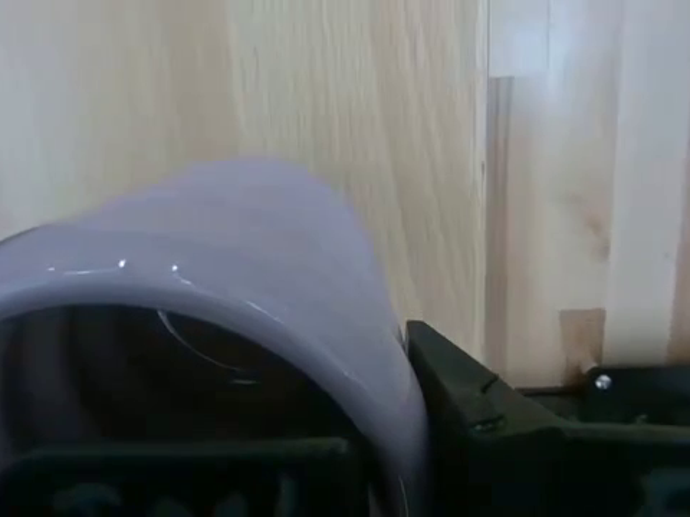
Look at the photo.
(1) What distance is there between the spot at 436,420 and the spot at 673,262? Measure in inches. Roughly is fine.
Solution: 12 inches
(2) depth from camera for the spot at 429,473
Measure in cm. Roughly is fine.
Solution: 8 centimetres
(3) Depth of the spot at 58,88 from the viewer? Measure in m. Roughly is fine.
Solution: 0.17 metres
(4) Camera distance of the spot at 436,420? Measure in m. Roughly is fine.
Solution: 0.08 metres
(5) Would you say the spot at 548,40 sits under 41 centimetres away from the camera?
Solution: Yes
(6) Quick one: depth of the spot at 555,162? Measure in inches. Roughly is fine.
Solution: 12 inches
